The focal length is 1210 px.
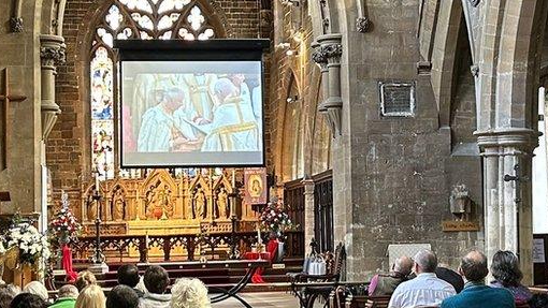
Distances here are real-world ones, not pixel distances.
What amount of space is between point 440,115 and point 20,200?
6371mm

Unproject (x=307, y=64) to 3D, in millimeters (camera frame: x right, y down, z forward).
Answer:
(778, -2049, 27646)

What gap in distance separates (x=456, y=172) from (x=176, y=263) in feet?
26.2

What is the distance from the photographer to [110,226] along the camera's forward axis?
95.7 ft

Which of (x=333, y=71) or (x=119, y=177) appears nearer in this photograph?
(x=333, y=71)

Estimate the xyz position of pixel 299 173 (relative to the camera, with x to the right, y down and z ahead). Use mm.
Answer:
(626, 478, 29901)

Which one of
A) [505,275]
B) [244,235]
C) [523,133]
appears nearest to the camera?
[505,275]

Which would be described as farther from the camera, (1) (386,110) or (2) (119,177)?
(2) (119,177)

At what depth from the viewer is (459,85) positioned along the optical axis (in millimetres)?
18473

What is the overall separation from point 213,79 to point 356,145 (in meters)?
4.97

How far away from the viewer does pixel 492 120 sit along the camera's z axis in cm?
1600

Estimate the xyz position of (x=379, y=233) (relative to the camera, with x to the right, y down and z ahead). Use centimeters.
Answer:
(159, 119, 1811)

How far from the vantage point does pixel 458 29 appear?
18.0 meters

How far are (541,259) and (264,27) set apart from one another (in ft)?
45.0

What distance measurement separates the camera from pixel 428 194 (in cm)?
1819

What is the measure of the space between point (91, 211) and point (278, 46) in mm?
6251

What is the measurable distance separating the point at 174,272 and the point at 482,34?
1005 centimetres

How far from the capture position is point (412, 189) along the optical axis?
59.7 ft

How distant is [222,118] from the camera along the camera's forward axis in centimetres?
2189

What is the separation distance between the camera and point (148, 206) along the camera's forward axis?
2955 centimetres

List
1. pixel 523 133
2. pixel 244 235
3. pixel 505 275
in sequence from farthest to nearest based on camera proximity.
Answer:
pixel 244 235
pixel 523 133
pixel 505 275

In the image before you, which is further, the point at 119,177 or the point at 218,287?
the point at 119,177

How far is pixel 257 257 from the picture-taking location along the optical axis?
26334 mm
